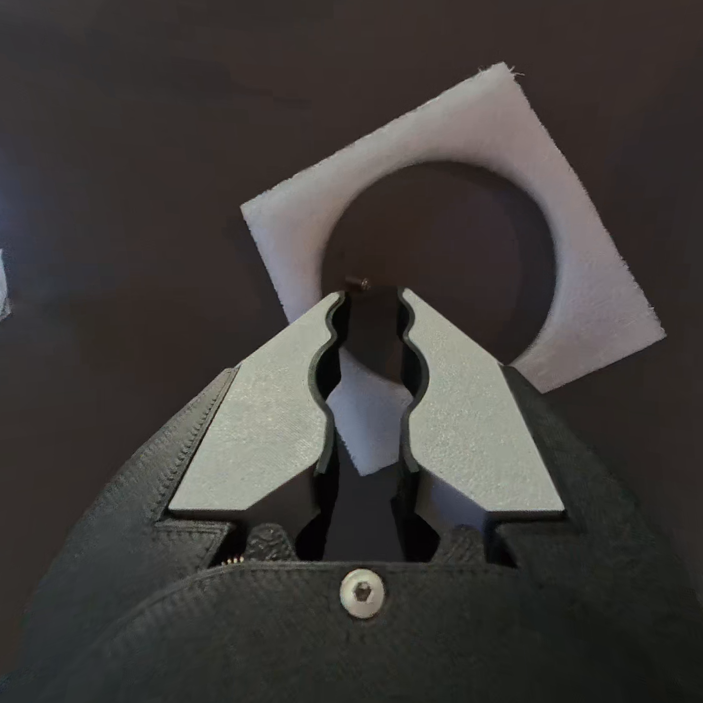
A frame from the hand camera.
The depth at the dark table at 166,69 is 7.0 inches.
The range from the camera to the point at 531,195 is 5.6 inches.
From the look of it, the point at 312,159 is 6.4 inches from the camera.
The point at 556,122 lies at roughly 5.6 inches from the camera.
Measured from the camera, the farther of the point at 569,136 and the point at 39,111 is the point at 39,111.
Relative to the camera, the point at 80,501 sits at a depth of 7.1 inches.
